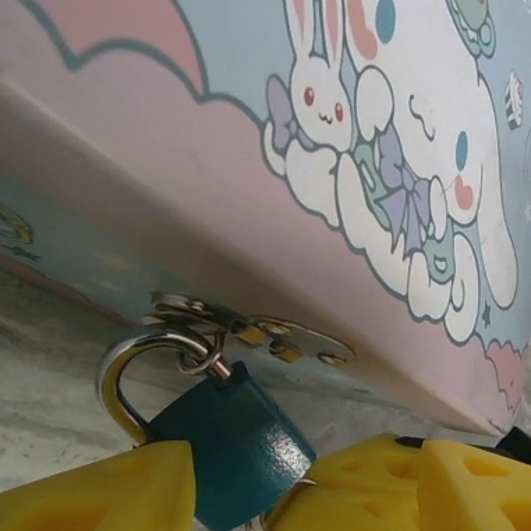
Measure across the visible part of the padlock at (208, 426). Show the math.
Physical span ≈ 3.8 cm
Edges: (132, 337), (274, 503)
Span in pixels = √((274 - 132)² + (503 - 337)²) = 218 px
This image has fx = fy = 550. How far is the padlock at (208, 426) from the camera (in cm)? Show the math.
Depth = focal length · physical span / span in pixels = 550 · 3.8 / 218 = 9.6 cm
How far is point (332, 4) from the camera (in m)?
0.078
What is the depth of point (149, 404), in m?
0.143
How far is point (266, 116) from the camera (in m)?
0.068
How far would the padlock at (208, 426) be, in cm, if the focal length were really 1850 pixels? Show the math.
Depth = focal length · physical span / span in pixels = 1850 · 3.8 / 218 = 32.2 cm
